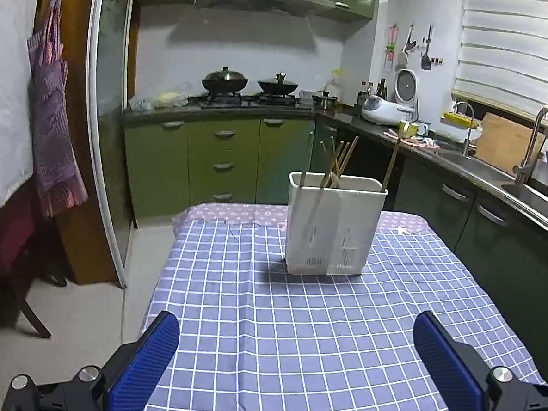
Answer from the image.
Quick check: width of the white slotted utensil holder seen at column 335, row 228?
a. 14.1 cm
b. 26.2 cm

a

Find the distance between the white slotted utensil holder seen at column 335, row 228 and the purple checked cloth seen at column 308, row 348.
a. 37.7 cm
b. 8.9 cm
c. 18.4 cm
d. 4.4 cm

c

